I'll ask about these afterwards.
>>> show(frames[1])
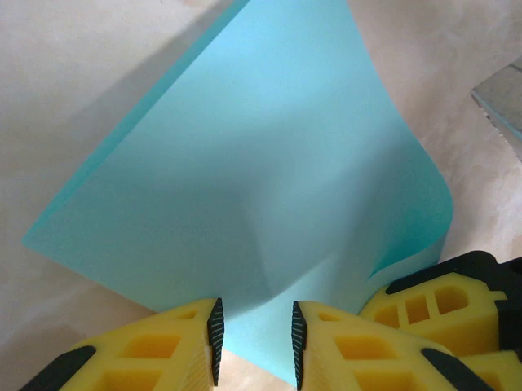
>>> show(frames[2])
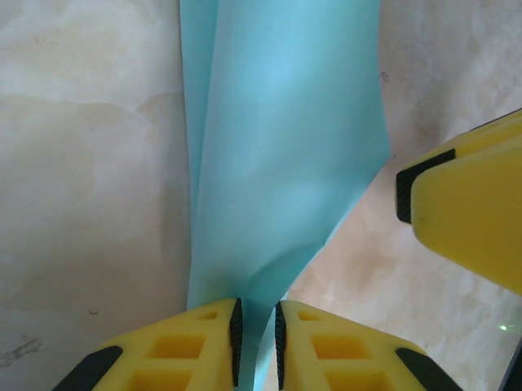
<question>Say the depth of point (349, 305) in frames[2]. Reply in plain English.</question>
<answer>The depth of point (349, 305) in frames[2] is 4.9 inches.</answer>
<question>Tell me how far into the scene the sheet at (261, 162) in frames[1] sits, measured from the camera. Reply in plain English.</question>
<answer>The estimated depth of the sheet at (261, 162) in frames[1] from the camera is 3.5 inches.</answer>
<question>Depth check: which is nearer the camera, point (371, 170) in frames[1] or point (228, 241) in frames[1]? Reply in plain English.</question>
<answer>Checking point (371, 170) in frames[1] against point (228, 241) in frames[1], the one with less depth is point (228, 241) in frames[1].</answer>
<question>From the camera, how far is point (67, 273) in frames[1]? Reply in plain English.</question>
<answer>The depth of point (67, 273) in frames[1] is 2.8 inches.</answer>
